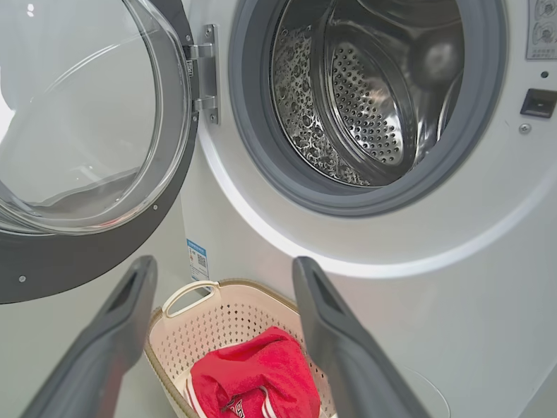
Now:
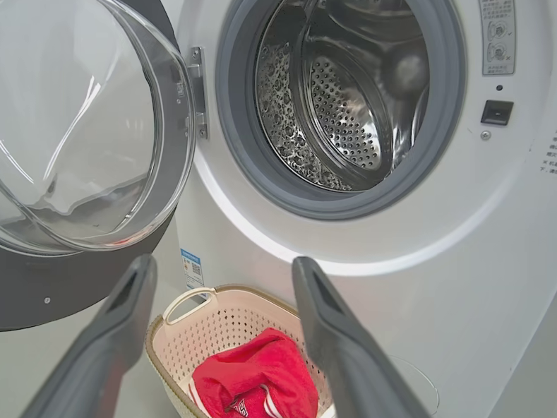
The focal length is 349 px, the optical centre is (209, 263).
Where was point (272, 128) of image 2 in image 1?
[288, 117]
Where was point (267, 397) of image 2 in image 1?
[266, 400]
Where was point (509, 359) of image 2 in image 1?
[532, 378]
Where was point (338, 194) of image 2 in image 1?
[354, 189]
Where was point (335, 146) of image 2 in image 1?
[355, 138]
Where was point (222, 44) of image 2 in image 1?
[236, 23]
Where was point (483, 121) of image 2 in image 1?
[523, 112]
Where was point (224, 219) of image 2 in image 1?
[231, 211]
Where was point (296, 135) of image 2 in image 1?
[313, 125]
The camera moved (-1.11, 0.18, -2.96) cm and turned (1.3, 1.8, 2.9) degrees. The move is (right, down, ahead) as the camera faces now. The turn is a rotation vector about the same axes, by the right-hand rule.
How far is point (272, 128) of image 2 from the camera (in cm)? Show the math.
In image 1: (288, 117)
Lens distortion: small
With the camera's turn undone = (288, 117) rotated by (-1.3, -1.8, -2.9) degrees = (269, 124)
Disparity in y = 124 - 128 = -4 px, too small to triangulate
Depth ≈ 49.2 cm
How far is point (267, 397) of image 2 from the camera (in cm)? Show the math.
In image 1: (266, 400)
Lens distortion: small
With the camera's turn undone = (266, 400) rotated by (-1.3, -1.8, -2.9) degrees = (262, 406)
Disparity in y = 406 - 397 = 9 px, too small to triangulate
Depth ≈ 48.8 cm
